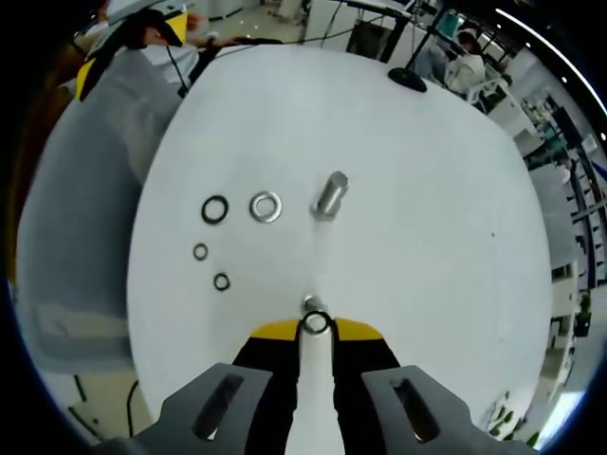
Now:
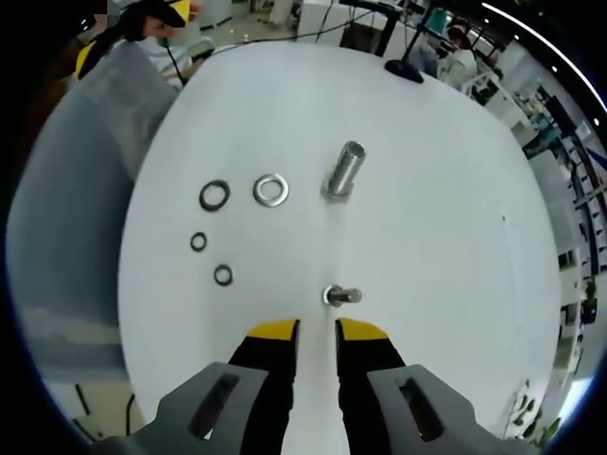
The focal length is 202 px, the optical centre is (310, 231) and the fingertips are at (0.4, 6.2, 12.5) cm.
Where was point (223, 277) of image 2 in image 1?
[221, 284]
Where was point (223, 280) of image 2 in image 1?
[221, 286]
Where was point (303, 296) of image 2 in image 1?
[290, 302]
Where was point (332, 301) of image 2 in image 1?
[308, 310]
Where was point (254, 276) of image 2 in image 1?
[251, 282]
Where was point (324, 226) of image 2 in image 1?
[313, 242]
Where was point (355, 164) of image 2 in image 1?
[339, 193]
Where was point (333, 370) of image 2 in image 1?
[328, 370]
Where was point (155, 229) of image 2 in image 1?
[160, 238]
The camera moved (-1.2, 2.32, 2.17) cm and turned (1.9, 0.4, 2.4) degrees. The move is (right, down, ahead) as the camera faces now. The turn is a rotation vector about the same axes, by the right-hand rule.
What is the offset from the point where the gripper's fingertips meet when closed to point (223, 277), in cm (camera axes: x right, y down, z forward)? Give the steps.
Same point in image 1: (221, 284)
Lens distortion: too large to triangulate
Depth by eye ≈ 16.2 cm
Right of the camera ≈ -7.6 cm
Down from the camera ≈ 4.1 cm
Offset = (right, down, depth) − fingertips = (-7.6, 4.1, 16.2) − (0.4, 6.2, 12.5) = (-8.0, -2.1, 3.7) cm
Between the fingers? no
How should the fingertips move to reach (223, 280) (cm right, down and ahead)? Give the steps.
Same point in image 1: (221, 286)
Lens distortion: too large to triangulate
Depth by eye ≈ 16.2 cm
Right of the camera ≈ -7.7 cm
Down from the camera ≈ 4.3 cm
Offset = (right, down, depth) − fingertips = (-7.7, 4.3, 16.2) − (0.4, 6.2, 12.5) = (-8.1, -1.9, 3.7) cm
Between the fingers? no
